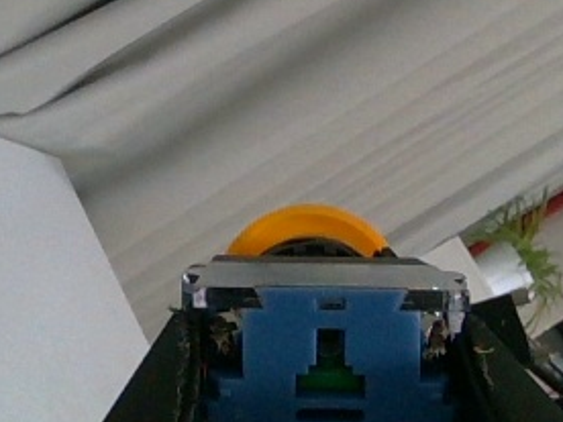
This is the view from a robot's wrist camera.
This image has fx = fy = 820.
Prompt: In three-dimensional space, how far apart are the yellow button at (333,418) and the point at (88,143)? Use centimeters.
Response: Around 81.5 cm.

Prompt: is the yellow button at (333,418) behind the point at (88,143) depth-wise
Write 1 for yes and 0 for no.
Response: 0

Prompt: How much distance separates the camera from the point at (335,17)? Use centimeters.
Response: Around 89.1 cm.

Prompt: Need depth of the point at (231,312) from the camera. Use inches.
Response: Around 3.7 in.

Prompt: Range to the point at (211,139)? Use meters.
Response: Around 0.965 m.

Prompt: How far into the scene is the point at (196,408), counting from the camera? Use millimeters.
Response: Around 85 mm.

